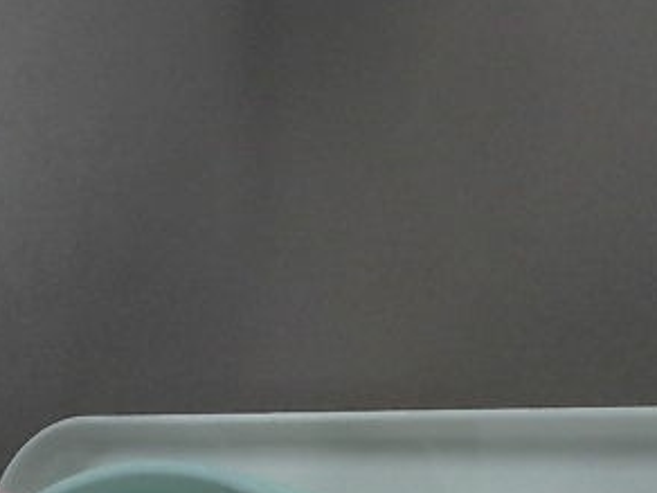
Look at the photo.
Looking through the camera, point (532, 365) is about 282 mm away.
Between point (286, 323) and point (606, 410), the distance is 97 mm.
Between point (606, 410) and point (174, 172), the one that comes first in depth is point (606, 410).
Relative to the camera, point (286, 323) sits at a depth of 315 mm.
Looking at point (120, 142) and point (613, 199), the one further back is point (120, 142).
